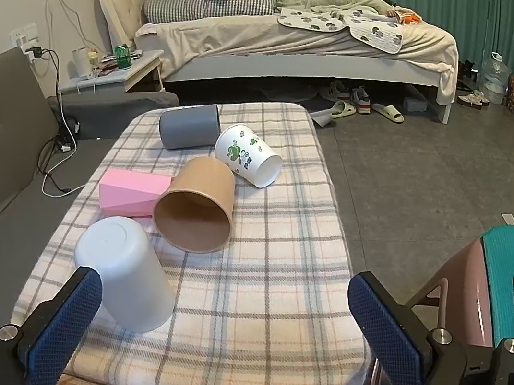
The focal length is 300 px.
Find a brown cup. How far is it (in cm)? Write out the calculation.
Location: (193, 212)
Edge pixels: (174, 245), (230, 169)
Apparent size = sqrt((230 - 174)^2 + (245 - 169)^2) = 94 px
True size: about 11.1 cm
Distance from the camera = focal length * true size / apparent size = 300 * 11.1 / 94 = 35.4 cm
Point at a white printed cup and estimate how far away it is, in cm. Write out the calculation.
Location: (241, 150)
Edge pixels: (221, 133), (276, 178)
Apparent size = sqrt((276 - 221)^2 + (178 - 133)^2) = 71 px
True size: about 10.1 cm
Distance from the camera = focal length * true size / apparent size = 300 * 10.1 / 71 = 42.7 cm
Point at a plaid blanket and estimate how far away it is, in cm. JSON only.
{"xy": [259, 329], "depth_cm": 25.2}
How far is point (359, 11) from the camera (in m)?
1.446
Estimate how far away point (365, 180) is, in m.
1.182
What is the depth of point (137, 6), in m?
1.601
